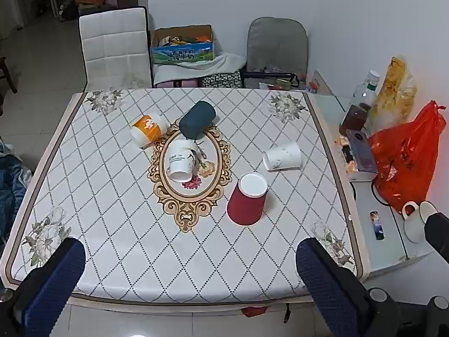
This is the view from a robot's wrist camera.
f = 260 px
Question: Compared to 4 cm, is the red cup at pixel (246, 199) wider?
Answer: yes

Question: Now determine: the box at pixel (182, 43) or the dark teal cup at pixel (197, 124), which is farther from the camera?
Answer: It's the box.

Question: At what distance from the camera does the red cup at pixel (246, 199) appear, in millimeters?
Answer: It's about 516 mm away.

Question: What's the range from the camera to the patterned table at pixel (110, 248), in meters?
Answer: That's 0.537 m.

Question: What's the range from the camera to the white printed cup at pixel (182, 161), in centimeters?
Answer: 62.5 cm or so.

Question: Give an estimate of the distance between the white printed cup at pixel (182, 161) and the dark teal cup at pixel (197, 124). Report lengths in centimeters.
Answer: About 14.1 cm apart.

